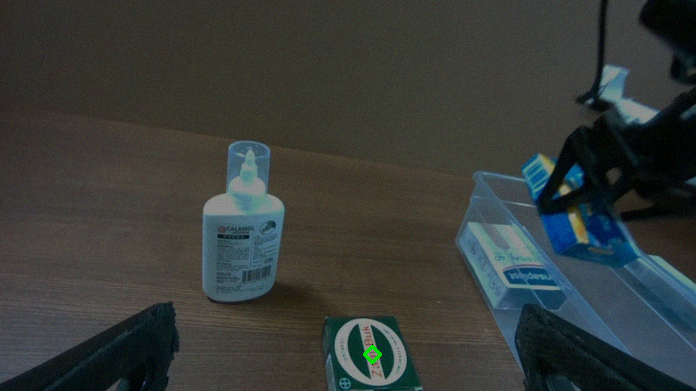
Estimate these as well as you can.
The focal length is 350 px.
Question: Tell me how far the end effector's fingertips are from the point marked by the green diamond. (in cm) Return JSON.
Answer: {"value_cm": 19}

